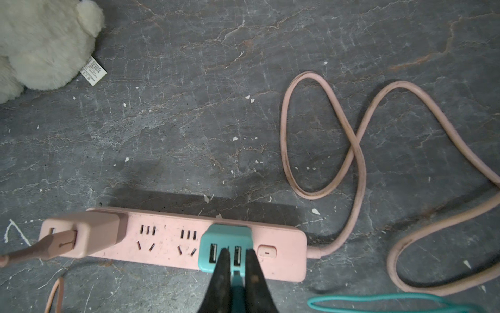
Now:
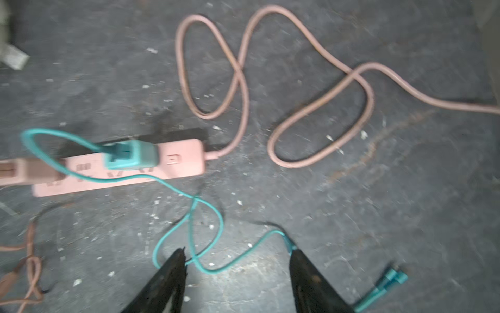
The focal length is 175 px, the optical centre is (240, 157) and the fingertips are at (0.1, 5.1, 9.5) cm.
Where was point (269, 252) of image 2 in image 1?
out of view
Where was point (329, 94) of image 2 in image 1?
[475, 210]
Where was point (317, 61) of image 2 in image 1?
[454, 158]
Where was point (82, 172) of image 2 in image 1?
[145, 237]
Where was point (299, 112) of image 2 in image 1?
[434, 224]
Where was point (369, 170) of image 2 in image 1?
out of view
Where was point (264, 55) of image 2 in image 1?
[385, 135]
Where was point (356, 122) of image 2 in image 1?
out of view
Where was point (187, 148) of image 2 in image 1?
[288, 241]
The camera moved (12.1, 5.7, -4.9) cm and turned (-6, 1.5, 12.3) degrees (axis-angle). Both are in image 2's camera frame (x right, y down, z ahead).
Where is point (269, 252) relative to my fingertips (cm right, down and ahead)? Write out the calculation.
Match in image 1: out of view, so can't triangulate
Depth by eye ≈ 24.2 cm
Right of the camera ≈ 3.9 cm
Down from the camera ≈ 12.3 cm
Offset = (right, down, depth) - fingertips = (3.9, 12.3, 24.2) - (0.1, 5.1, 9.5) = (3.8, 7.2, 14.7) cm
Between the fingers? no
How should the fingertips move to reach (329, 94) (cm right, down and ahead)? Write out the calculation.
Match in image 1: (475, 210)
Lens distortion: small
With the camera's turn undone = (475, 210) rotated by (6, -1.5, -12.3) degrees = (464, 141)
Disparity in x = 464 - 329 = 135 px
Pixels from centre = 464 - 240 = 224 px
Depth = (focal length * move right - pixels from centre * move ahead) / disparity = (175 * 12.1 - 224 * (-4.9)) / 135 = (2117.5 - (-1097.6)) / 135 = 3215.1 / 135 = 23.8 cm
Right of the camera ≈ 12.0 cm
Down from the camera ≈ -8.0 cm
Offset = (right, down, depth) - fingertips = (12.0, -8.0, 23.8) - (0.1, 5.1, 9.5) = (11.9, -13.1, 14.3) cm
Between the fingers? no
